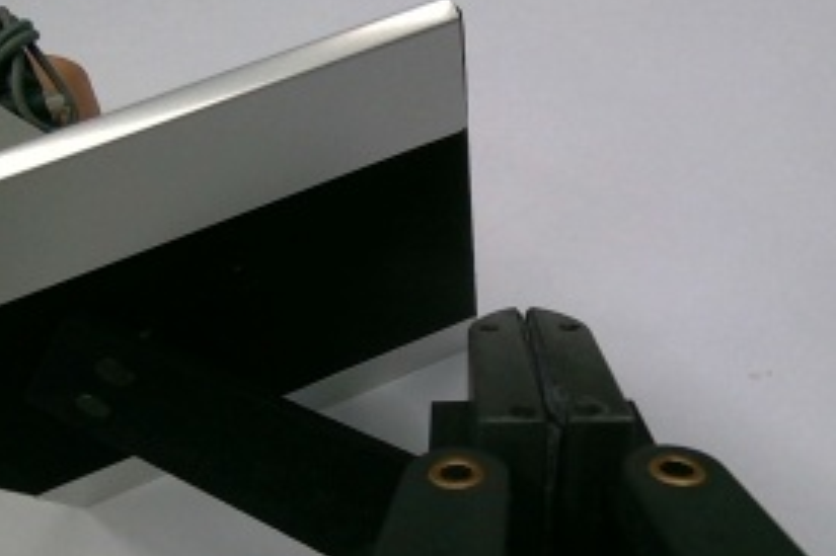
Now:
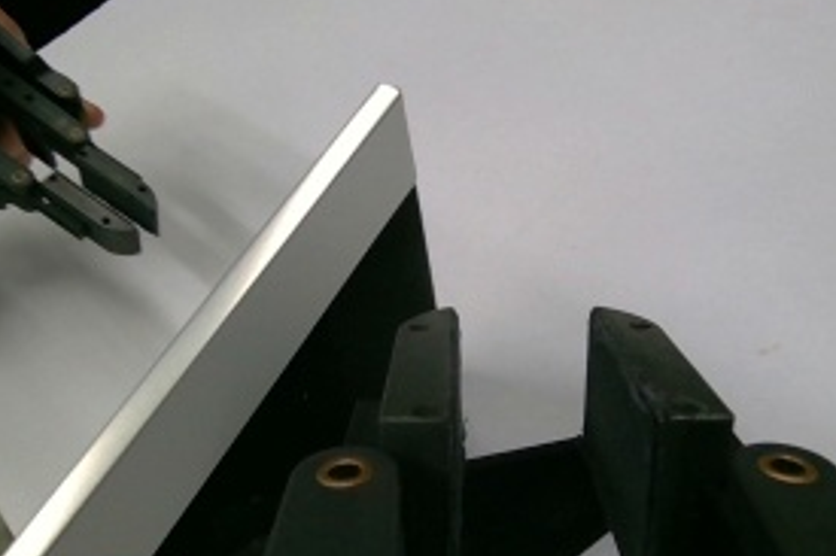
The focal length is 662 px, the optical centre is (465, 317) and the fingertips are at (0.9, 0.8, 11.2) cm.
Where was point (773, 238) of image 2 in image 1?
[782, 265]
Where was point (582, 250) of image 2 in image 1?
[580, 244]
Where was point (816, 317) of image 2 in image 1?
[815, 350]
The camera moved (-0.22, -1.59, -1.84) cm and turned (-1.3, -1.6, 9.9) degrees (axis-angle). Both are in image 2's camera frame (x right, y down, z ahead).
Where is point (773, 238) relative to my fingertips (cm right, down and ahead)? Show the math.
In image 1: (782, 265)
Lens distortion: small
Corrected for the turn = (782, 265) rotated by (1.3, 1.6, -9.9) degrees = (791, 193)
Parallax in y = 193 - 238 = -45 px
Pixels from centre = 193 - 317 = -124 px
Depth = (focal length · move down - pixels from centre · move ahead) / parallax = (662 · (-1.59) - (-124) · (-1.84)) / (-45) = (-1052.58 - 228.16) / (-45) = -1280.74 / (-45) = 28.5 cm
Right of the camera = (x - centre x) · depth / focal length = (773 - 465) · 28.5 / 662 = 13.3 cm
Down from the camera = (y - centre y) · depth / focal length = (238 - 317) · 28.5 / 662 = -3.4 cm
From the fingertips = (right, down, depth) - fingertips = (13.3, -3.4, 28.5) - (0.9, 0.8, 11.2) = (12.4, -4.2, 17.3) cm
Between the fingers? no
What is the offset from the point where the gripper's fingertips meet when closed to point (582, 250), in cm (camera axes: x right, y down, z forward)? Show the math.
In image 1: (580, 244)
Lens distortion: small
Corrected for the turn = (580, 244) rotated by (1.3, 1.6, -9.9) degrees = (584, 208)
Parallax in y = 208 - 250 = -42 px
Pixels from centre = 208 - 317 = -109 px
Depth = (focal length · move down - pixels from centre · move ahead) / parallax = (662 · (-1.59) - (-109) · (-1.84)) / (-42) = (-1052.58 - 200.56) / (-42) = -1253.14 / (-42) = 29.8 cm
Right of the camera = (x - centre x) · depth / focal length = (582 - 465) · 29.8 / 662 = 5.3 cm
Down from the camera = (y - centre y) · depth / focal length = (250 - 317) · 29.8 / 662 = -3.0 cm
From the fingertips = (right, down, depth) - fingertips = (5.3, -3.0, 29.8) - (0.9, 0.8, 11.2) = (4.4, -3.8, 18.6) cm
Between the fingers? no
